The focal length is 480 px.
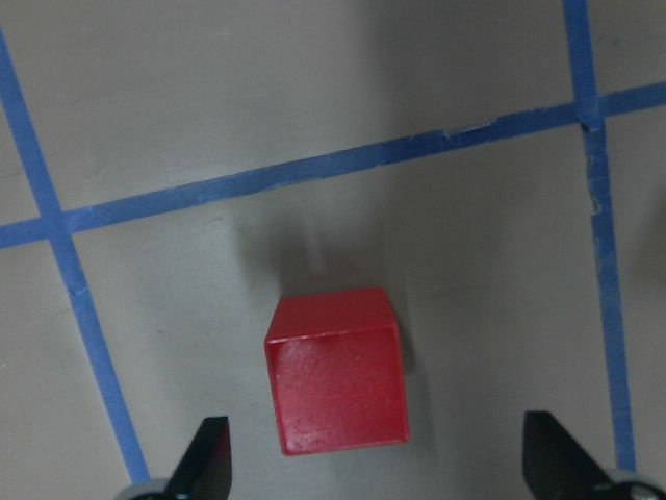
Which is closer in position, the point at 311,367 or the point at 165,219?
the point at 311,367

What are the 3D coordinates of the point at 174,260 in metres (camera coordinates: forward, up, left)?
(0.214, -0.004, 0.072)

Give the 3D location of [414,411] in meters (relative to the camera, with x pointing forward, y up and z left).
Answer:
(0.233, -0.077, -0.038)

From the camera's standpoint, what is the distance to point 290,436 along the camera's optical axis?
0.591ft

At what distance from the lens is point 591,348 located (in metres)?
0.227

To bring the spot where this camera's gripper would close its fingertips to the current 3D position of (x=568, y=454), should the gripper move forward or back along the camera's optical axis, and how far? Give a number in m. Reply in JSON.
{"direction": "back", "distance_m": 0.042}

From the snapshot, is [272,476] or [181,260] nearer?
[181,260]

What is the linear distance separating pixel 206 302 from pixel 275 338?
0.192ft

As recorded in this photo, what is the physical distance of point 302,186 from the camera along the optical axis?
0.208m

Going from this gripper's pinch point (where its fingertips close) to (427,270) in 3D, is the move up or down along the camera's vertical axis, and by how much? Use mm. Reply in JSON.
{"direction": "up", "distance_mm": 49}

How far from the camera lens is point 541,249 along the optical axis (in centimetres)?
21.5

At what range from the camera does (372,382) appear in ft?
0.577

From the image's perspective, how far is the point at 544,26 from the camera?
7.67 inches

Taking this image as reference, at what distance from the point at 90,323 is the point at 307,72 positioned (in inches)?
5.83

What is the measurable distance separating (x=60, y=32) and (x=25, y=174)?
0.198ft

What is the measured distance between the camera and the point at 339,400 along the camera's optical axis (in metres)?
0.177

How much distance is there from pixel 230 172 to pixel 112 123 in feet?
0.170

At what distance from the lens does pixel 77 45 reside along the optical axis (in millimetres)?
194

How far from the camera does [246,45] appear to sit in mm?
195

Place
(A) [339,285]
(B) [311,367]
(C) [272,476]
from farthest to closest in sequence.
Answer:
1. (C) [272,476]
2. (A) [339,285]
3. (B) [311,367]

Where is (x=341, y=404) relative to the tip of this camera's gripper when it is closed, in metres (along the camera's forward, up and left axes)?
(0.017, 0.001, 0.010)

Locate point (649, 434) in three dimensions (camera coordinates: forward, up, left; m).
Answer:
(0.238, -0.091, -0.156)

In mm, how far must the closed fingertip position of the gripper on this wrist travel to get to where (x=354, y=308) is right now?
48

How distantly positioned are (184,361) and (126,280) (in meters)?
0.046

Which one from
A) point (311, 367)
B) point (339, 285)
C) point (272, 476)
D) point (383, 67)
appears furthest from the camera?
point (272, 476)

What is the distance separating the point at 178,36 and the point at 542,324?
201mm
